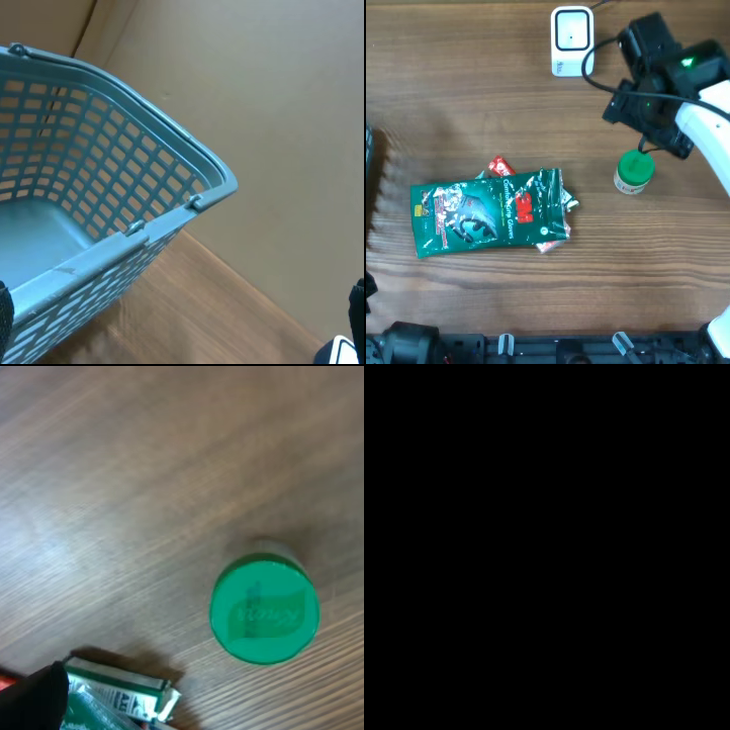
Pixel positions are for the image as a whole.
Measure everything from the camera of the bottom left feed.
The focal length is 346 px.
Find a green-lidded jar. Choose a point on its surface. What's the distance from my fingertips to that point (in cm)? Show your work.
Where the fingertips would meet: pixel (233, 682), depth ≈ 9.5 cm
Green-lidded jar: pixel (265, 609), depth ≈ 19.7 cm
Forward = object depth - fingertip depth = 19.7 - 9.5 = 10.2 cm
Right of the fingertips ≈ 1.9 cm
Down from the fingertips ≈ -0.4 cm
Total distance = √(forward² + right² + down²) = √(10.2² + 1.9² + (-0.4)²) = 10.4 cm
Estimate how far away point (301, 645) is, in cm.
19.8
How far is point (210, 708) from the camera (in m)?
0.312
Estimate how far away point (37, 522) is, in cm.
28.6
